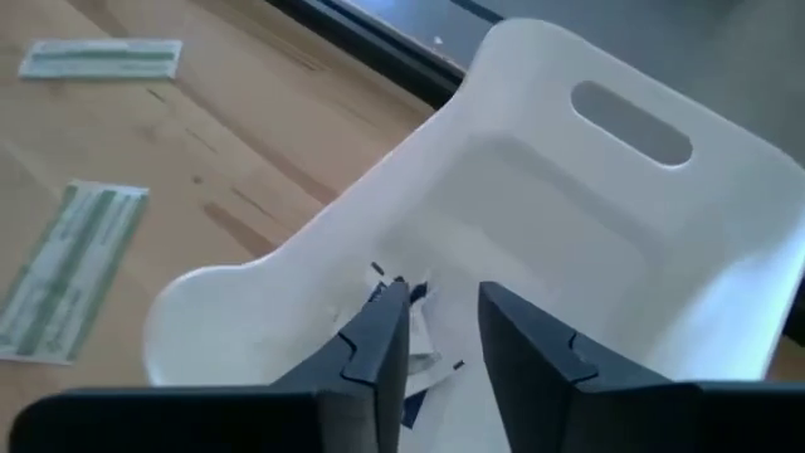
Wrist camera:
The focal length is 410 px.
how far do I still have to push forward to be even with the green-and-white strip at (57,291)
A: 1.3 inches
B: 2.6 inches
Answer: B
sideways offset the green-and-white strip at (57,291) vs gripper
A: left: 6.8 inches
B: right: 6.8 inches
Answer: A
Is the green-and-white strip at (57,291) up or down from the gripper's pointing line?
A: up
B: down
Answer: B
